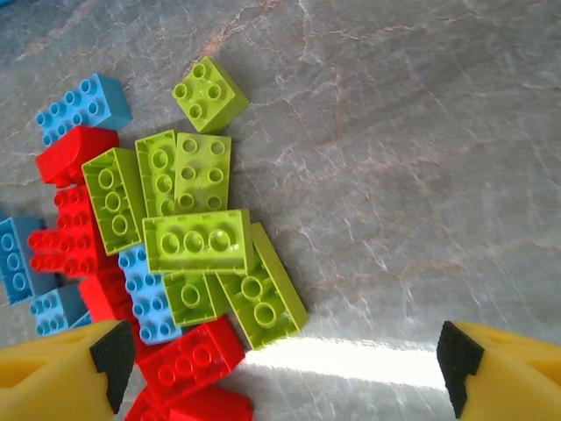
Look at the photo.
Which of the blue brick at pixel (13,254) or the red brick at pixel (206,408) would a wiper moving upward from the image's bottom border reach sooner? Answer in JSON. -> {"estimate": "the red brick"}
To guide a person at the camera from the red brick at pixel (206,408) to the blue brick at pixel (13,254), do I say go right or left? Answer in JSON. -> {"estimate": "left"}
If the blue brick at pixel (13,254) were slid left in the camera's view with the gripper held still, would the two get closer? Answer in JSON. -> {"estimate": "no"}
